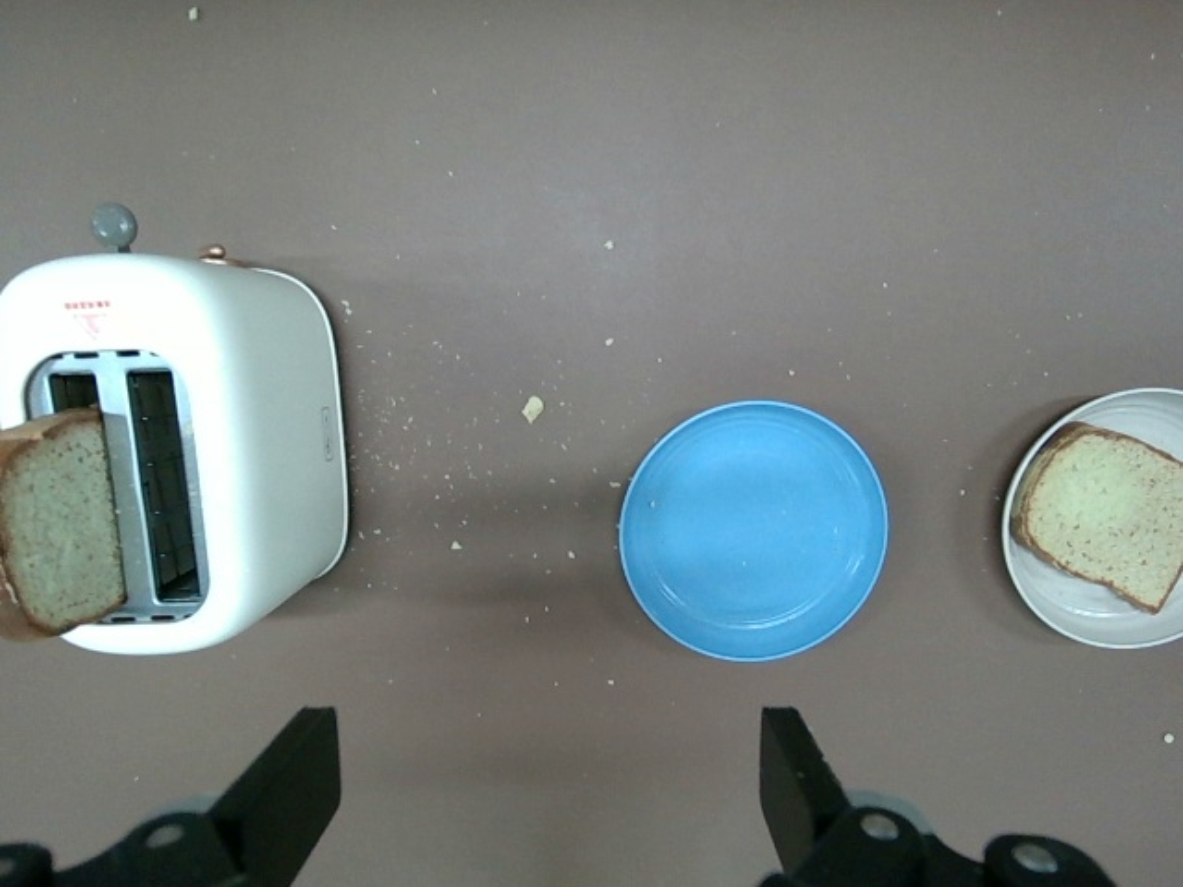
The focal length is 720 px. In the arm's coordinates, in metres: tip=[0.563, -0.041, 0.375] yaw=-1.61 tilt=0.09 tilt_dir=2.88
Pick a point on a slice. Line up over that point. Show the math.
Slice: pixel (60, 534)
Going straight down, the gripper lands at: (594, 444)
Error right in the picture ≈ -0.258 m
Error up in the picture ≈ -0.006 m
Picture right, in the arm's axes = (cos(yaw), sin(yaw)) = (cos(-1.61), sin(-1.61)) = (-0.039, -0.999)
Picture up, in the arm's axes = (-sin(yaw), cos(yaw)) = (0.999, -0.039)
Move = error right × picture right + error up × picture up = -0.258 × (-0.039, -0.999) + (-0.006) × (0.999, -0.039) = (0.004, 0.258) m
New position = tip + move = (0.563, -0.041) + (0.004, 0.258) = (0.567, 0.217) m
Distance to move = √(0.004² + 0.258²) = 0.258 m
Lined up to begin with (within 0.02 m)? 0.258 ≥ 0.02, so no
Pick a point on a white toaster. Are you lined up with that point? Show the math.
White toaster: pixel (204, 359)
Going straight down, the gripper lands at: (594, 444)
Error right in the picture ≈ -0.200 m
Error up in the picture ≈ 0.076 m
Picture right, in the arm's axes = (cos(yaw), sin(yaw)) = (cos(-1.61), sin(-1.61)) = (-0.039, -0.999)
Picture up, in the arm's axes = (-sin(yaw), cos(yaw)) = (0.999, -0.039)
Move = error right × picture right + error up × picture up = -0.200 × (-0.039, -0.999) + 0.076 × (0.999, -0.039) = (0.084, 0.197) m
New position = tip + move = (0.563, -0.041) + (0.084, 0.197) = (0.647, 0.156) m
Distance to move = √(0.084² + 0.197²) = 0.214 m
Lined up (within 0.02 m)? 0.214 ≥ 0.02, so no
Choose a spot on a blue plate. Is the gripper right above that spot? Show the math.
Blue plate: pixel (753, 518)
Going straight down, the gripper lands at: (594, 444)
Error right in the picture ≈ 0.119 m
Error up in the picture ≈ -0.057 m
Picture right, in the arm's axes = (cos(yaw), sin(yaw)) = (cos(-1.61), sin(-1.61)) = (-0.039, -0.999)
Picture up, in the arm's axes = (-sin(yaw), cos(yaw)) = (0.999, -0.039)
Move = error right × picture right + error up × picture up = 0.119 × (-0.039, -0.999) + (-0.057) × (0.999, -0.039) = (-0.062, -0.117) m
New position = tip + move = (0.563, -0.041) + (-0.062, -0.117) = (0.501, -0.158) m
Distance to move = √((-0.062)² + (-0.117)²) = 0.132 m
Lined up (within 0.02 m)? 0.132 ≥ 0.02, so no
